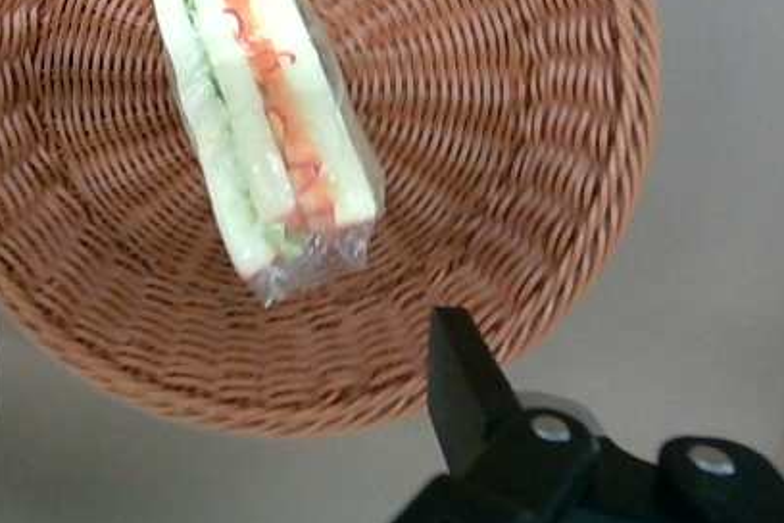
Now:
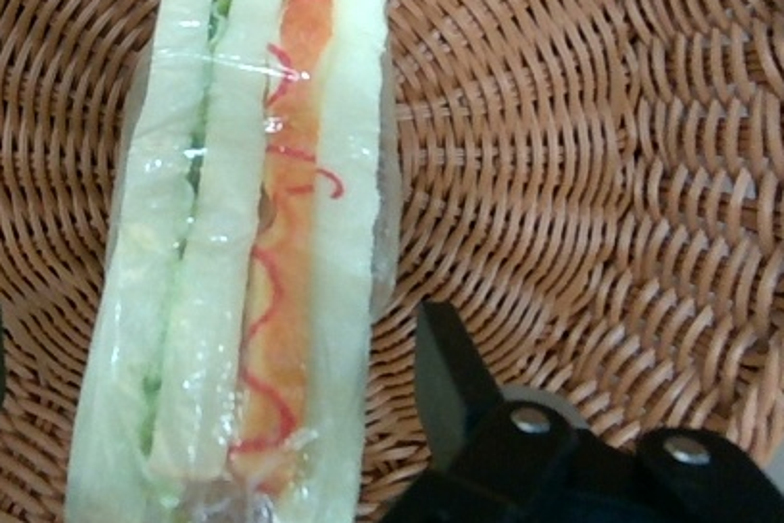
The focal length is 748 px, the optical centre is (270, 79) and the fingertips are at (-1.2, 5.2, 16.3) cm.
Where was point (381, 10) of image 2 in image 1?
out of view
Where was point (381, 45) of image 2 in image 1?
out of view
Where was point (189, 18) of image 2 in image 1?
[176, 22]
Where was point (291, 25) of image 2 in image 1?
out of view
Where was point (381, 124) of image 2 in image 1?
[302, 16]
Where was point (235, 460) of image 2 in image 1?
[299, 198]
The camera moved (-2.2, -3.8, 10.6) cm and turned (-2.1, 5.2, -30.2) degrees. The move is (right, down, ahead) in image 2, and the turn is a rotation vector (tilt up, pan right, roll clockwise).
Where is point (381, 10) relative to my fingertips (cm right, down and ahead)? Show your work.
In image 1: out of view, so can't triangulate
Depth by eye ~ 16.4 cm
Right of the camera = (x - centre x) * depth / focal length = (381 - 270) * 16.4 / 748 = 2.4 cm
Down from the camera = (y - centre y) * depth / focal length = (10 - 79) * 16.4 / 748 = -1.5 cm
Offset = (right, down, depth) - fingertips = (2.4, -1.5, 16.4) - (-1.2, 5.2, 16.3) = (3.6, -6.7, 0.1) cm
Between the fingers? no
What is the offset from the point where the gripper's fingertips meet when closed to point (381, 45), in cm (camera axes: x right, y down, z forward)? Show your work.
In image 1: out of view, so can't triangulate
Depth by eye ~ 15.9 cm
Right of the camera = (x - centre x) * depth / focal length = (381 - 270) * 15.9 / 748 = 2.4 cm
Down from the camera = (y - centre y) * depth / focal length = (45 - 79) * 15.9 / 748 = -0.7 cm
Offset = (right, down, depth) - fingertips = (2.4, -0.7, 15.9) - (-1.2, 5.2, 16.3) = (3.6, -5.9, -0.4) cm
Between the fingers? no
